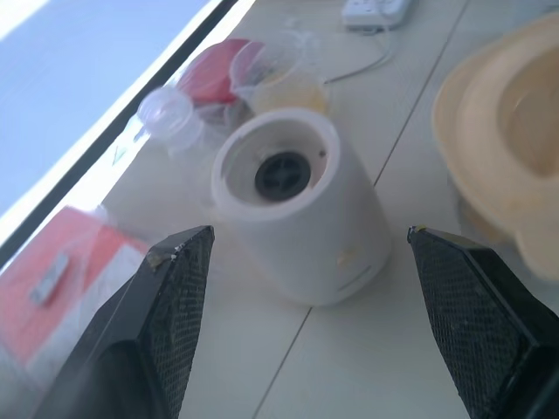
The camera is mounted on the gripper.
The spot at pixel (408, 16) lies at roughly 48.9cm from the camera.
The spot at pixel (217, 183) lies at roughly 26.0cm from the camera.
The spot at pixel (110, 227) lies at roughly 43.3cm from the camera.
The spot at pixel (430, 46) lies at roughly 44.8cm from the camera.
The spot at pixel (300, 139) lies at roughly 26.1cm from the camera.
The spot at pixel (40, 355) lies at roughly 36.7cm from the camera.
